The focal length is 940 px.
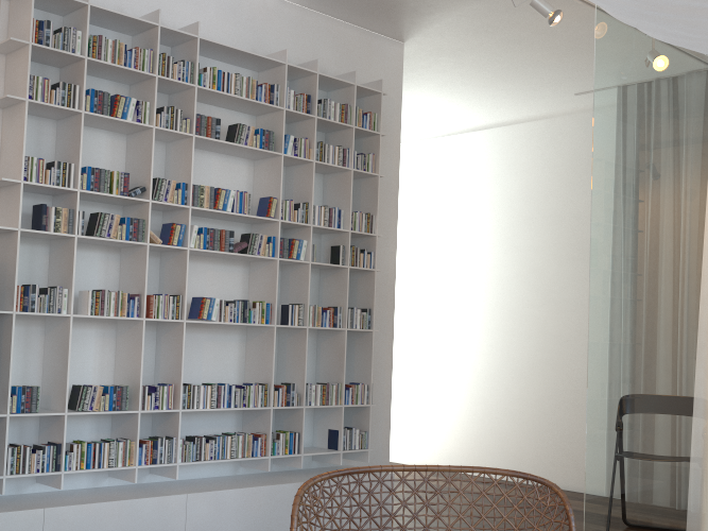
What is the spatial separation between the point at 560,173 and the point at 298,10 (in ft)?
9.02

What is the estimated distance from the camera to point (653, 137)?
110 inches

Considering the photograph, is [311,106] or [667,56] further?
[311,106]

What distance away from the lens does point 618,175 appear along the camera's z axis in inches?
113

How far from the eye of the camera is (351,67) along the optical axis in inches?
209

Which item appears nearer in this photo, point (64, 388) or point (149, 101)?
point (64, 388)

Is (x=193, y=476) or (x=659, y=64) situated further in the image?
(x=193, y=476)

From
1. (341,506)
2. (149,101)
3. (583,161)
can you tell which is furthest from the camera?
(583,161)

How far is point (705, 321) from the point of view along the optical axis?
8.58ft

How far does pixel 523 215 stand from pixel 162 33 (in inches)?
145

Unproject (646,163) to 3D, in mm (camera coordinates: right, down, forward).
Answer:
(877, -306, 2793)

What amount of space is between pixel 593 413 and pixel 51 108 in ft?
8.12

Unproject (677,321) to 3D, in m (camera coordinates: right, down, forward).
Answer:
(0.93, 0.16, 2.68)

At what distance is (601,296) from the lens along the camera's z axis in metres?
2.87

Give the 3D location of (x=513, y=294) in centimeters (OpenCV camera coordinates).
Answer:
(123, 23, 720)

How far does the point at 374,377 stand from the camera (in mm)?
5336

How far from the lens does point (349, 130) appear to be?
500 cm

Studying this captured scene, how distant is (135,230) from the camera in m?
4.09

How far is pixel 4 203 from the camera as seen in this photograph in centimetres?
383

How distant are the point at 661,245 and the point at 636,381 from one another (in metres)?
0.41

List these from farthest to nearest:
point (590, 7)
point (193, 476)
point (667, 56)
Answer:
point (590, 7)
point (193, 476)
point (667, 56)

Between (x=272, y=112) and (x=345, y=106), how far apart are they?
450 millimetres

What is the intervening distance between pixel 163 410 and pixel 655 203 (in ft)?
7.73
